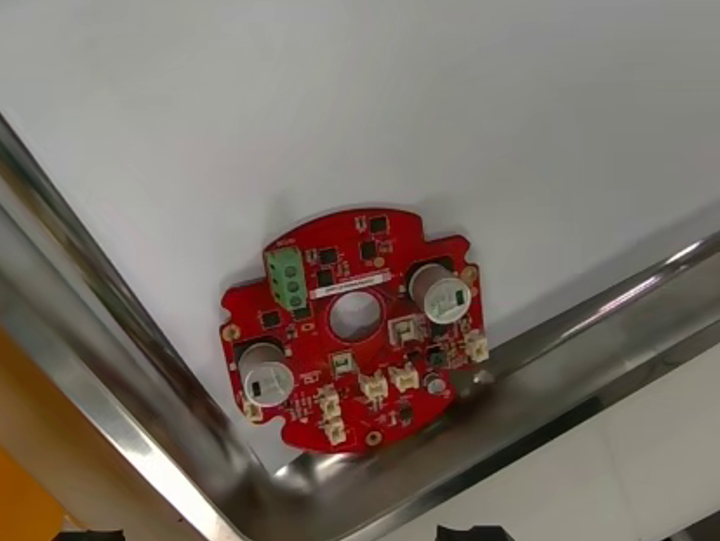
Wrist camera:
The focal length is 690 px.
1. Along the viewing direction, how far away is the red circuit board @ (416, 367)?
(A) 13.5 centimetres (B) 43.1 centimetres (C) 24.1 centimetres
C
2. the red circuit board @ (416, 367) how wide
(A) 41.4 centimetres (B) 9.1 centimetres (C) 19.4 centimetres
B
